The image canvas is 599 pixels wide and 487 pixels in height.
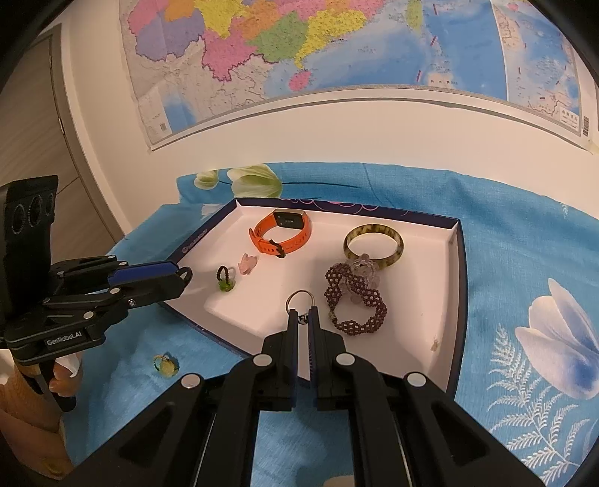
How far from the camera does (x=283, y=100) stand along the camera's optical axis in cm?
28.3

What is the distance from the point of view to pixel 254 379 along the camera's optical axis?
0.07 meters

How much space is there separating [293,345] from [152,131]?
65.8 centimetres

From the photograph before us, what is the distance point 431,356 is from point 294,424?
0.346 feet

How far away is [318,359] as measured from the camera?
0.266ft

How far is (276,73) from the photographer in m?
0.25

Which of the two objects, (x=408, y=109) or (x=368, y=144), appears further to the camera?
(x=368, y=144)

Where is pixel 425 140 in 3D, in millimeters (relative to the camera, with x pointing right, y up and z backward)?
(159, 151, -233)

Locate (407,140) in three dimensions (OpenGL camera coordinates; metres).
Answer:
(0.138, 0.154, -0.246)

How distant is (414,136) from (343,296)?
222 millimetres

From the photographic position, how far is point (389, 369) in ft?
0.45

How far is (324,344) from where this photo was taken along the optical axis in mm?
91

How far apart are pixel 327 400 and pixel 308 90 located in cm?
34.0

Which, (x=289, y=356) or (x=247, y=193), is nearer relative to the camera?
(x=289, y=356)

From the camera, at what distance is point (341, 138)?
290 millimetres

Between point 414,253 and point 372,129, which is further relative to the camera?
point 372,129

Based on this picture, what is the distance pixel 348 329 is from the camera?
164 millimetres

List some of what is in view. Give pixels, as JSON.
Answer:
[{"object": "maroon beaded bracelet", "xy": [356, 300]}, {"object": "metal ring", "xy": [300, 300]}]
